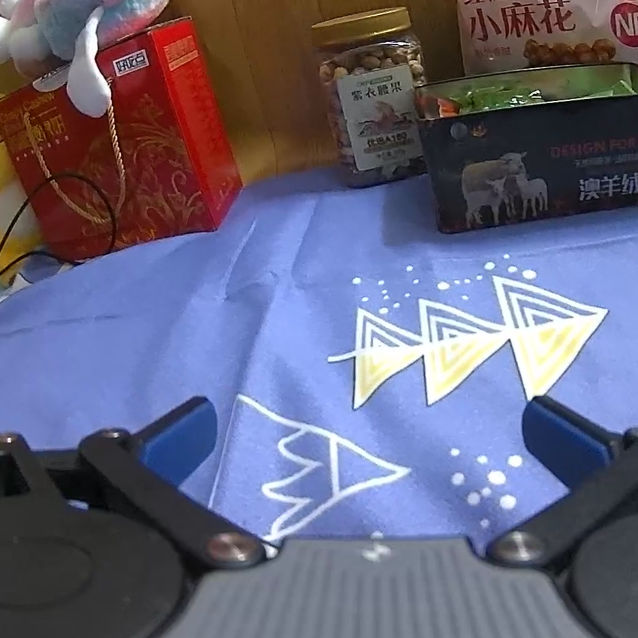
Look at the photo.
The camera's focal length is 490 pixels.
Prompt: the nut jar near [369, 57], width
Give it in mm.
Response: 77 mm

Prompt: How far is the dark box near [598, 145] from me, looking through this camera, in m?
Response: 0.293 m

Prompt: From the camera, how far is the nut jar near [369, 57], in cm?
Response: 38.0 cm

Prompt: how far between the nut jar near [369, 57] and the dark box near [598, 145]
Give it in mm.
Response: 203 mm

